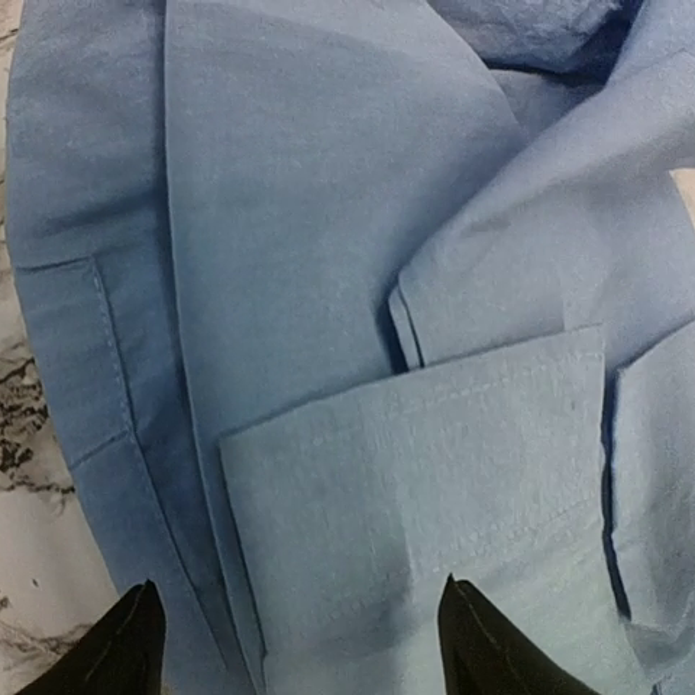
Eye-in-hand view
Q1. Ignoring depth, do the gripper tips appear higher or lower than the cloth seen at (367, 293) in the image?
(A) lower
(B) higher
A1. A

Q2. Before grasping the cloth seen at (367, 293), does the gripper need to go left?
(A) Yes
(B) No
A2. B

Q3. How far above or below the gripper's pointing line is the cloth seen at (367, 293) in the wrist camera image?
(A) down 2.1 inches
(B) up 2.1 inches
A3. B

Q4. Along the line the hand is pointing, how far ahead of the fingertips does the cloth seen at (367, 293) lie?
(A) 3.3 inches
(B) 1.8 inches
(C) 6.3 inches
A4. B

